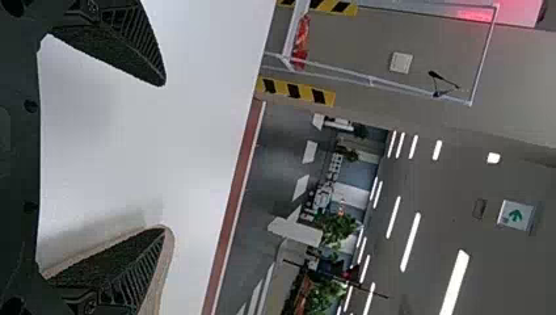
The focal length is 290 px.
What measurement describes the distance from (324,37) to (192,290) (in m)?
1.915

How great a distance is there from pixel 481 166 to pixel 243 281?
370.7cm

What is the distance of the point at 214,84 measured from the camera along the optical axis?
383 millimetres

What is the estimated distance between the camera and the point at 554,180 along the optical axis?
7.825 ft

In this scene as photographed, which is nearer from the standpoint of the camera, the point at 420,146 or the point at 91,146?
the point at 91,146

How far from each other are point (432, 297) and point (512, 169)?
7.279 ft

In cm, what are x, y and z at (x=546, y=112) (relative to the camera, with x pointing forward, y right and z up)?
(165.7, 157.8, 26.0)

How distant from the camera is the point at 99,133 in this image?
0.231 meters

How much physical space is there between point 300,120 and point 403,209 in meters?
4.052

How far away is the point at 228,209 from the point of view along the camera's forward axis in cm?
292.5

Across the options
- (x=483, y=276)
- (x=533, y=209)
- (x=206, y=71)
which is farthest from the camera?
(x=483, y=276)

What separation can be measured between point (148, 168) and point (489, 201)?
401.6 centimetres

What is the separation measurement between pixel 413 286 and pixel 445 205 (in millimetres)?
1588

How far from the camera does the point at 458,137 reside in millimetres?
2056

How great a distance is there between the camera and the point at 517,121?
5.557ft

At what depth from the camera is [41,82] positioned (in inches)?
7.10

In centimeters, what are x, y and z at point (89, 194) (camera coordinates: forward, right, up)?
(23.8, -15.9, -3.3)

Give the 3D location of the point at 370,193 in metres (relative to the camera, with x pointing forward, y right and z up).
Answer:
(13.218, 4.300, -1.736)

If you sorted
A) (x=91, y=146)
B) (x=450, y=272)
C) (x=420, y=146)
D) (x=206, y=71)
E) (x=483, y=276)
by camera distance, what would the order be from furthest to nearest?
(x=420, y=146) > (x=450, y=272) > (x=483, y=276) > (x=206, y=71) > (x=91, y=146)

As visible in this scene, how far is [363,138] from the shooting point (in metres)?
13.453

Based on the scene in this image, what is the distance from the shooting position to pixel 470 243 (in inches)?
137.02

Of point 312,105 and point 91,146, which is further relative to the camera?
point 312,105

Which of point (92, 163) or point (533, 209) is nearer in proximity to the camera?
point (92, 163)
